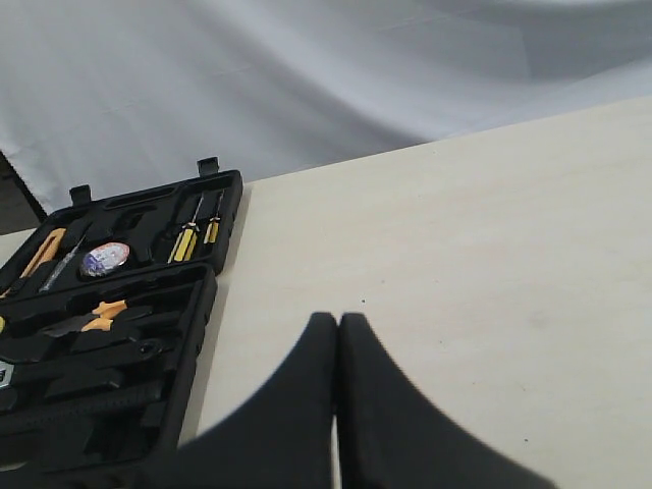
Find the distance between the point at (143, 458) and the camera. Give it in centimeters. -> 30 cm
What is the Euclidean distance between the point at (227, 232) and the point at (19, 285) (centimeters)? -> 22 cm
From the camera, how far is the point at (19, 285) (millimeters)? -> 530 mm
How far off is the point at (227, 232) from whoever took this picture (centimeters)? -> 53 cm
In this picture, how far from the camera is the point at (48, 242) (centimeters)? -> 60 cm
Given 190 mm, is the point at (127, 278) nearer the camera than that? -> no
